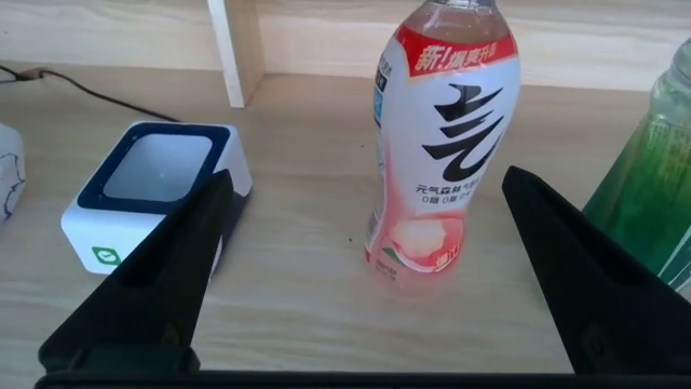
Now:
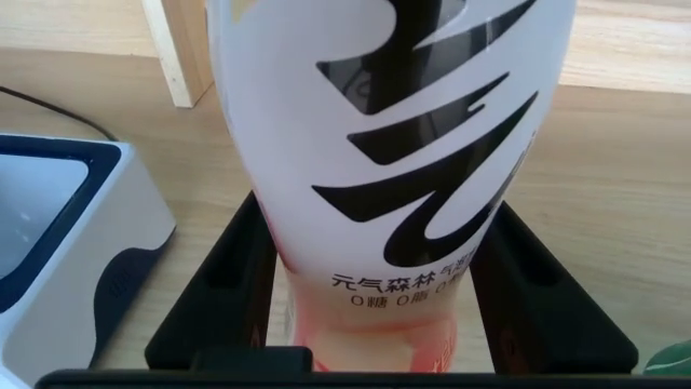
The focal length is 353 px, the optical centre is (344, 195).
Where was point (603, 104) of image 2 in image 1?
[548, 99]
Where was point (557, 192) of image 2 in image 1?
[509, 159]
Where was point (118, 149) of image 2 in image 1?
[227, 129]
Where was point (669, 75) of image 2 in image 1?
[596, 77]
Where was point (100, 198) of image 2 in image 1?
[224, 158]
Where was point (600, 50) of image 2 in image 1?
[545, 59]
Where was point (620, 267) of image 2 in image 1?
hidden
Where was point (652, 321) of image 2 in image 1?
hidden
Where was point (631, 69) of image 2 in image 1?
[569, 73]
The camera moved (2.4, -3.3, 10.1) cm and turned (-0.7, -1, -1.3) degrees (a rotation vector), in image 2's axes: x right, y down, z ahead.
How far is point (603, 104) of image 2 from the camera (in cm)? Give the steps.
Same point in image 1: (548, 99)
Lens distortion: small
Corrected for the turn = (548, 99) rotated by (0.7, 1, 1.3) degrees = (559, 98)
Shift in x = 559 - 603 = -44 px
Pixels from centre = 559 - 344 = 215 px
Depth = (focal length × move right - pixels from centre × move ahead) / shift = (353 × 2.4 - 215 × 10.1) / (-44) = (847.2 - 2171.5) / (-44) = -1324.3 / (-44) = 30.1 cm
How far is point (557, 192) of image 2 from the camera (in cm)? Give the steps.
Same point in image 1: (509, 159)
Lens distortion: small
Corrected for the turn = (509, 159) rotated by (0.7, 1, 1.3) degrees = (518, 158)
Shift in x = 518 - 557 = -39 px
Pixels from centre = 518 - 344 = 174 px
Depth = (focal length × move right - pixels from centre × move ahead) / shift = (353 × 2.4 - 174 × 10.1) / (-39) = (847.2 - 1757.4) / (-39) = -910.2 / (-39) = 23.3 cm
